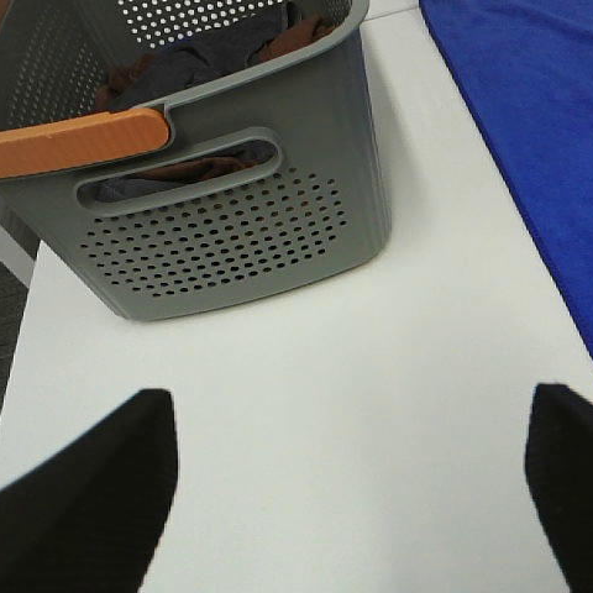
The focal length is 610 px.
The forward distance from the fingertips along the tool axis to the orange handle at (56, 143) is 8.6 inches.
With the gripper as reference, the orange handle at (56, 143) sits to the left.
